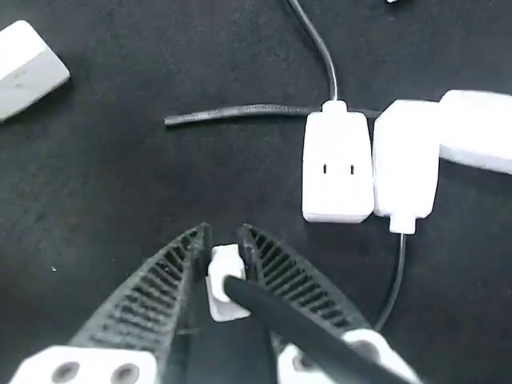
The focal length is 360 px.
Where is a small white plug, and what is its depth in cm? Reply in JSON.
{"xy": [337, 156], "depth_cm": 16.1}
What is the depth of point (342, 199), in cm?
15.6
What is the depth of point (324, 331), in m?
0.07
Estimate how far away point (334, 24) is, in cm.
20.1
